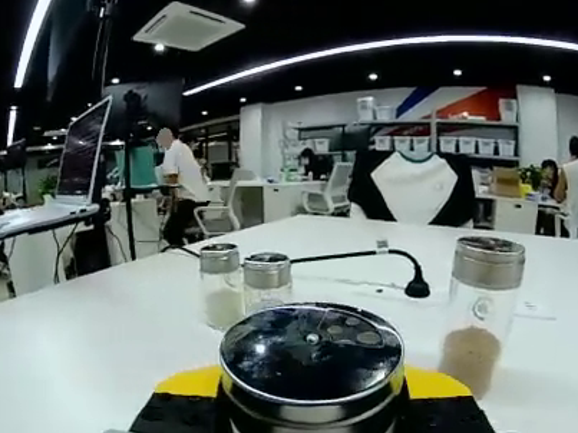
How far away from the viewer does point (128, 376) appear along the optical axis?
21.8cm

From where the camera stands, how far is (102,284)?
1.448ft

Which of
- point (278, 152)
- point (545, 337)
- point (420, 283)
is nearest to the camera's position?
point (545, 337)

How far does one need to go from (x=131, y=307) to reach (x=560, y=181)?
9.533ft

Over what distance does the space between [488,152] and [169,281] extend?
472.2 centimetres

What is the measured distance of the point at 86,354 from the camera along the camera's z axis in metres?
0.242

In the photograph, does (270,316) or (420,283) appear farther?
(420,283)

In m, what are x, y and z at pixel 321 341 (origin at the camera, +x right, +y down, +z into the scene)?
(0.010, 0.039, 0.088)

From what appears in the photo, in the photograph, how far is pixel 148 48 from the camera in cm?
316.3

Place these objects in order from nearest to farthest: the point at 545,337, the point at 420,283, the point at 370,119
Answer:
the point at 545,337 → the point at 420,283 → the point at 370,119

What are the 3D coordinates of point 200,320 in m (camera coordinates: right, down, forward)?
(-0.108, 0.123, 0.337)

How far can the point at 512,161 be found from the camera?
358.1 centimetres

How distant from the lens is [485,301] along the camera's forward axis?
163 millimetres

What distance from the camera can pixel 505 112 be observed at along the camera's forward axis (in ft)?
11.695

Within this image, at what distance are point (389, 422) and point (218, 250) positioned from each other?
267mm

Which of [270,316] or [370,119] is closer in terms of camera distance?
[270,316]

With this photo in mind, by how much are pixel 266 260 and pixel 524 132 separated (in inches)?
194.47

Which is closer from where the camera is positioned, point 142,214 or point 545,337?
point 545,337

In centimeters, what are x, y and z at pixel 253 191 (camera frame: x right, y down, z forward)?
(-44.6, -31.3, 373.7)

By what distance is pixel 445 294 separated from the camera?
376 mm

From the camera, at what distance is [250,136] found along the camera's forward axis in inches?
221.84

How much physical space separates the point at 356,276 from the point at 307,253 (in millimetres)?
165

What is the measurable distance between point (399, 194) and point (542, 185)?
7.396 ft
